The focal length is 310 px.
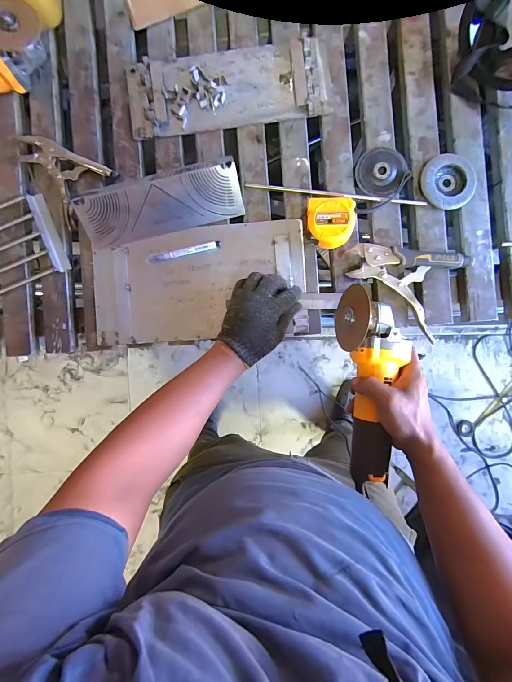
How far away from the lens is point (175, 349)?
1450 millimetres

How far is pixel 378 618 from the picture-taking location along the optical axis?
257 mm

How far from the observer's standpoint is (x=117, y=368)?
4.686 ft

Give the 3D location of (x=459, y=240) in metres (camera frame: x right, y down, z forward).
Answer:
(0.359, -0.178, 0.543)

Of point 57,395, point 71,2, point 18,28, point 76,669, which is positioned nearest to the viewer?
point 76,669

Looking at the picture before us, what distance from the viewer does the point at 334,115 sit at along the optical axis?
53.8cm

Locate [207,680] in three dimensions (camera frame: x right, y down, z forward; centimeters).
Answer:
(-2.8, 19.9, 18.1)

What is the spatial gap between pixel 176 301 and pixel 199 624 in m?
0.446

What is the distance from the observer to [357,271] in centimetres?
53.2

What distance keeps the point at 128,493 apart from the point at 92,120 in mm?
624

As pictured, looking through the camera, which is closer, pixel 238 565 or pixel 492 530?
pixel 238 565

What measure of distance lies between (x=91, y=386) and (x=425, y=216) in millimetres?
1475

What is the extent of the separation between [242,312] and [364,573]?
1.120 feet

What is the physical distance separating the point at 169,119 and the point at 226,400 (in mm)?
1071

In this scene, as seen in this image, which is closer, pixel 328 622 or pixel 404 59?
pixel 328 622

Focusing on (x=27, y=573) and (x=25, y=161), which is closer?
(x=27, y=573)

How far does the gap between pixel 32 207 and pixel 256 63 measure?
0.467 m

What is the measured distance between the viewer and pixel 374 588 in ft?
0.917

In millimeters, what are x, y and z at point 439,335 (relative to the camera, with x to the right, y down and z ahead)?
(811, -23, 1357)

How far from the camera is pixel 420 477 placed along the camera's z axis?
40.4cm

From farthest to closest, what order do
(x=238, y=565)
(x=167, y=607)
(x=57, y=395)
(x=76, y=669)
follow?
1. (x=57, y=395)
2. (x=238, y=565)
3. (x=167, y=607)
4. (x=76, y=669)

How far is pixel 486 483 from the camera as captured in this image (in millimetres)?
1338

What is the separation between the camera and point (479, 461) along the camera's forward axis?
132.6 cm
